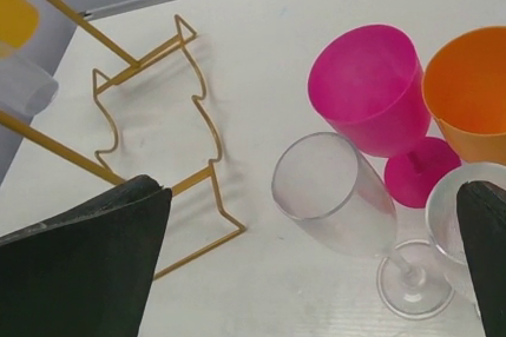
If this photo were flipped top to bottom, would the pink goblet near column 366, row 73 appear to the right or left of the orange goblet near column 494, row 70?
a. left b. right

a

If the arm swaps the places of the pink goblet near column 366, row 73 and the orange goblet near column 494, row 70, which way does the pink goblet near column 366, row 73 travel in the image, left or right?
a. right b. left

a

